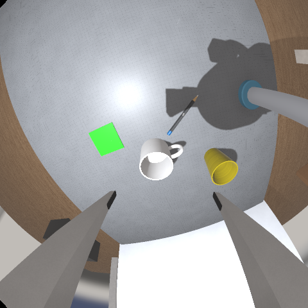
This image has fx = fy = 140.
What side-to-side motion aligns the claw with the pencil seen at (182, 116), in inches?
right 1.7in
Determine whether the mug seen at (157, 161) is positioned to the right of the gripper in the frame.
no
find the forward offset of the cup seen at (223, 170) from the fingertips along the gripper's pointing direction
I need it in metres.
~0.270m
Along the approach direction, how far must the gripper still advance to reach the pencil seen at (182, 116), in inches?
~10.5in
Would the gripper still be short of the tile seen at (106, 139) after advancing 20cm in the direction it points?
yes
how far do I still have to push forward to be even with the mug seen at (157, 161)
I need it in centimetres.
~29.3cm
